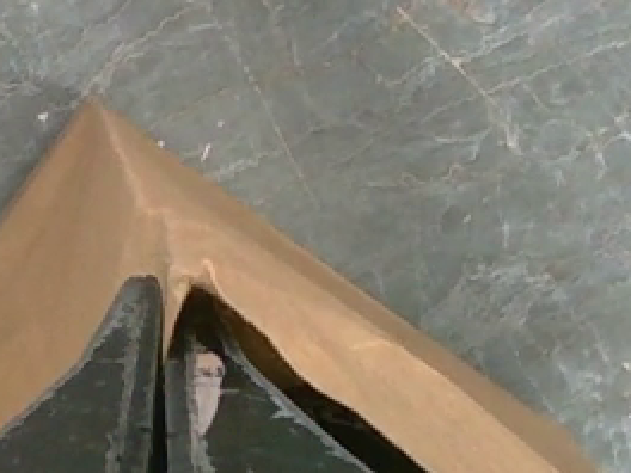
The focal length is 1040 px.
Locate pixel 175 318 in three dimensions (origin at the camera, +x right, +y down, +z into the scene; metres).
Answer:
(-0.017, 0.010, 0.126)

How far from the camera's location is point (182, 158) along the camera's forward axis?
0.42 metres

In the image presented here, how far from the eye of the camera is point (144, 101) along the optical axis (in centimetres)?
41.3

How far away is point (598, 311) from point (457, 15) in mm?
153

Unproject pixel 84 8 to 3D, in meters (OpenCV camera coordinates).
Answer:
(-0.092, -0.091, 0.400)

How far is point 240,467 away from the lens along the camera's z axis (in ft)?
0.28

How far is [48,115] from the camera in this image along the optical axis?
1.317 feet

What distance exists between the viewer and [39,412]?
0.308ft

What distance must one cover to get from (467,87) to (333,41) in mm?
65

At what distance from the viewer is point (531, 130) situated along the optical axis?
0.47 meters

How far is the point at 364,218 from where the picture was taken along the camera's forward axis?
0.45m

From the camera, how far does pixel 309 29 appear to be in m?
0.43

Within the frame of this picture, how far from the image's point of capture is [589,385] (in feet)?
1.65

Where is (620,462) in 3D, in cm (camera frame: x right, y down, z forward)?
(14.0, 10.5, 51.4)

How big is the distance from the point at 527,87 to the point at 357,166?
0.09m
